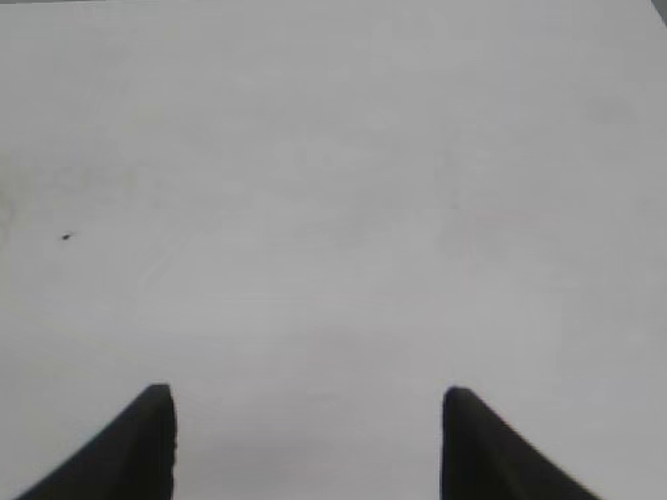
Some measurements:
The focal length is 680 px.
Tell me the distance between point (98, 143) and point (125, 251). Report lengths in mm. It's about 114mm.
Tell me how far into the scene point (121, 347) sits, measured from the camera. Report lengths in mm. It's 387mm away.
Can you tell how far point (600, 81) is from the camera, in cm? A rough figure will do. It's 55cm away.
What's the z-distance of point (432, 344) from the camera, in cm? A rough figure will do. The depth is 39cm.
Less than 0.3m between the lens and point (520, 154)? no
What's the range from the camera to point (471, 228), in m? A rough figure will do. 0.45m, roughly.
